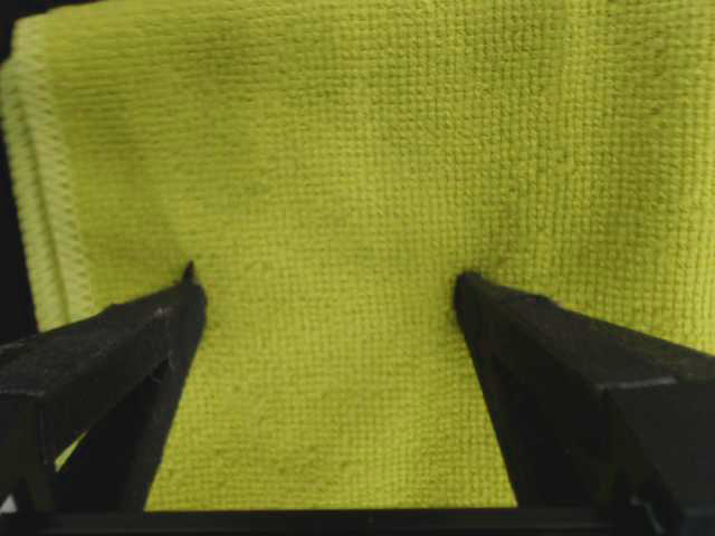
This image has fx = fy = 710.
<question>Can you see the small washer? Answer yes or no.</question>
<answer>no</answer>
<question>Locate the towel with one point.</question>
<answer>[336, 146]</answer>
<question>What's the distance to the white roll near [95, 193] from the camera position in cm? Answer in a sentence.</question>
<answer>I can't answer that: there isn't a white roll in the photo.</answer>
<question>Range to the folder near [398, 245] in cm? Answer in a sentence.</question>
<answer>I can't tell, because I don't see any folder.</answer>
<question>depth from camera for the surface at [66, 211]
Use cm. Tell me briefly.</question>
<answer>16.3 cm.</answer>
